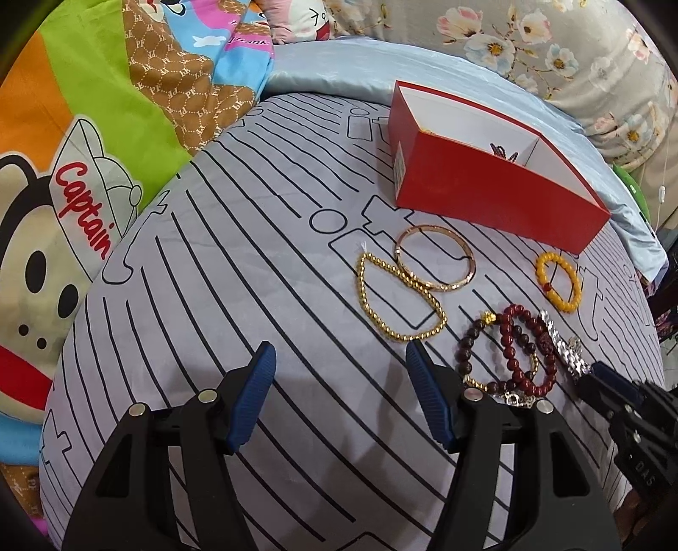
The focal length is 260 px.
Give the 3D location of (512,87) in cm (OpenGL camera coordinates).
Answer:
(69.7, 75.8, -66.7)

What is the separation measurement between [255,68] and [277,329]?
0.409 metres

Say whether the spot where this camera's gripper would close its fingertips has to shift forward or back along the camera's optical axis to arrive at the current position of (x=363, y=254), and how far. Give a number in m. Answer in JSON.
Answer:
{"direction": "forward", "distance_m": 0.029}

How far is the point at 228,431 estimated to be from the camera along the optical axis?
2.39 inches

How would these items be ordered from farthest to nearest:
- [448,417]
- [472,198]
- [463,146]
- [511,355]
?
[472,198], [463,146], [511,355], [448,417]

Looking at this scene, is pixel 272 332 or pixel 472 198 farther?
pixel 472 198

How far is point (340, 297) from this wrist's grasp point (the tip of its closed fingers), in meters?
0.027

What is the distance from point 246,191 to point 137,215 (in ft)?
0.356

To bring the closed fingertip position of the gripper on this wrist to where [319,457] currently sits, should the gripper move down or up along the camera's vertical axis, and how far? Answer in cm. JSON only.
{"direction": "down", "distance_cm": 4.9}

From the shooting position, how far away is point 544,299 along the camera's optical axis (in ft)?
0.523

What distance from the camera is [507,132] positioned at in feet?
0.868

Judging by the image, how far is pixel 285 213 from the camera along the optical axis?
0.579ft

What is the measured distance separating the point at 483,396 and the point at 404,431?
55 millimetres

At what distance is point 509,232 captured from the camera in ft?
0.640

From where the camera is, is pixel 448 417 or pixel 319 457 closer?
pixel 448 417

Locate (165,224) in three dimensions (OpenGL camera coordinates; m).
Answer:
(-0.128, 0.038, -0.160)

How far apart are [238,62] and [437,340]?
0.473 metres

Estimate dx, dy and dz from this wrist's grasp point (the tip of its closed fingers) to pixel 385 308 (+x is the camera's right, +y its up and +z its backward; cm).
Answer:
(2.6, 1.6, -1.4)

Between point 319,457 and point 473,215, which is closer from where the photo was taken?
point 319,457

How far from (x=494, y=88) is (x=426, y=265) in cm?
89.9

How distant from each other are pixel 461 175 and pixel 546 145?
0.243m

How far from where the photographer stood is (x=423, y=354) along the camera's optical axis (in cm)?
10.1

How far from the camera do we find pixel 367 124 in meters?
0.284

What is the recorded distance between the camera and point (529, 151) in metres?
0.276

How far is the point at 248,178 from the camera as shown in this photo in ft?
0.641

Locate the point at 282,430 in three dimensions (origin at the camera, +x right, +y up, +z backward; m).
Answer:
(-0.026, -0.072, -0.104)

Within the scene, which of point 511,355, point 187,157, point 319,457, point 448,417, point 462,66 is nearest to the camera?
point 448,417
